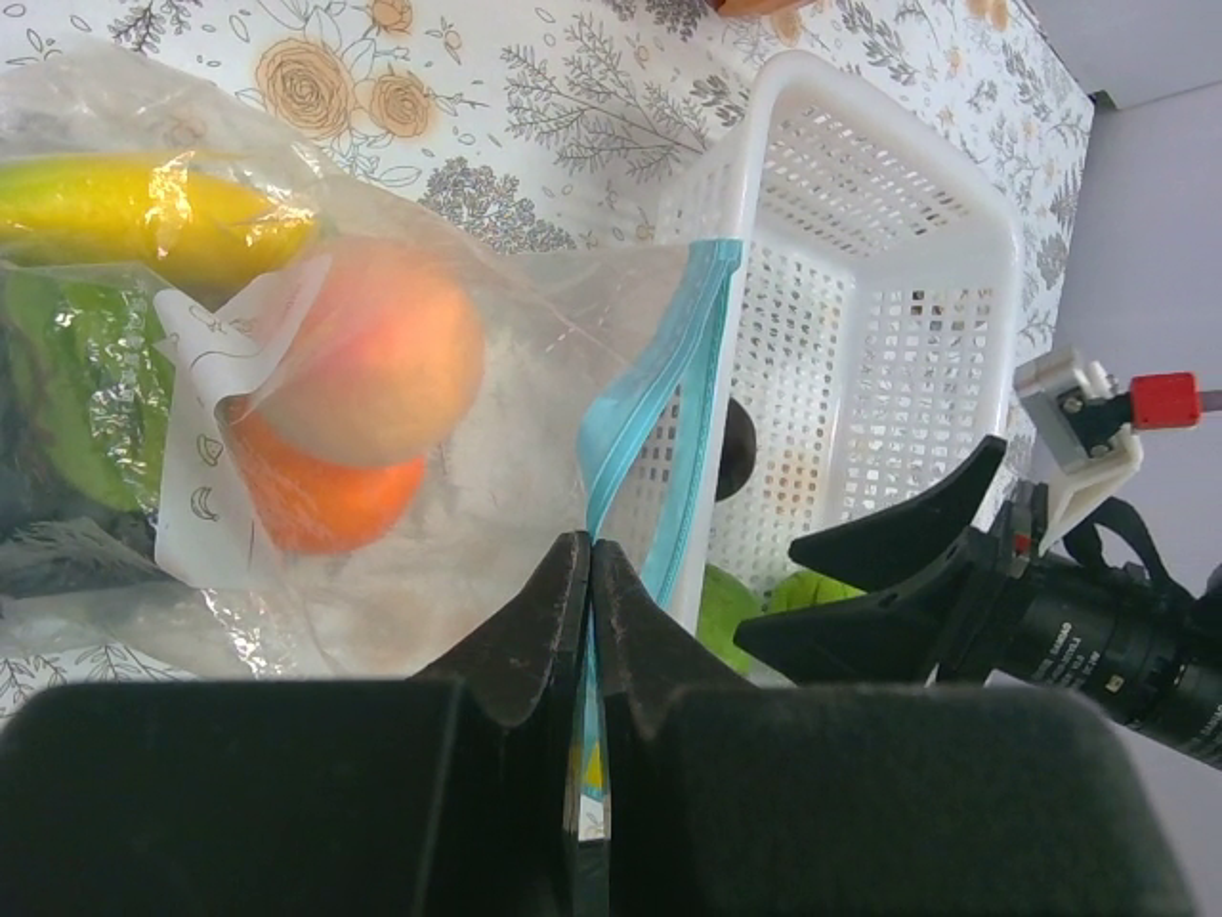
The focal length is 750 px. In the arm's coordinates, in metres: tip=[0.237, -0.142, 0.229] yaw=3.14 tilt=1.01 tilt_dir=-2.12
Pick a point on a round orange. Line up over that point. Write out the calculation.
Round orange: pixel (319, 507)
Spot straight below the gripper: (335, 497)
Gap right in the picture ≈ -0.003 m
Gap up in the picture ≈ -0.004 m
Picture right, in the arm's axes = (cos(yaw), sin(yaw)) = (cos(3.14), sin(3.14)) = (-1.000, 0.002)
Picture up, in the arm's axes = (-sin(yaw), cos(yaw)) = (-0.002, -1.000)
Move = gap right × picture right + gap up × picture up = -0.003 × (-1.000, 0.002) + (-0.004) × (-0.002, -1.000) = (0.003, 0.004) m
New position = tip + move = (0.237, -0.142) + (0.003, 0.004) = (0.240, -0.138) m
Distance to move = √(0.003² + 0.004²) = 0.005 m
Already lined up (within 0.02 m)? 0.005 < 0.02, so yes
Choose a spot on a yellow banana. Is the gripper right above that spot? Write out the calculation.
Yellow banana: pixel (210, 234)
Spot straight below the gripper: (335, 497)
Gap right in the picture ≈ -0.036 m
Gap up in the picture ≈ 0.083 m
Picture right, in the arm's axes = (cos(yaw), sin(yaw)) = (cos(3.14), sin(3.14)) = (-1.000, 0.002)
Picture up, in the arm's axes = (-sin(yaw), cos(yaw)) = (-0.002, -1.000)
Move = gap right × picture right + gap up × picture up = -0.036 × (-1.000, 0.002) + 0.083 × (-0.002, -1.000) = (0.036, -0.083) m
New position = tip + move = (0.237, -0.142) + (0.036, -0.083) = (0.273, -0.225) m
Distance to move = √(0.036² + (-0.083)²) = 0.090 m
Lined up (within 0.02 m)? 0.090 ≥ 0.02, so no
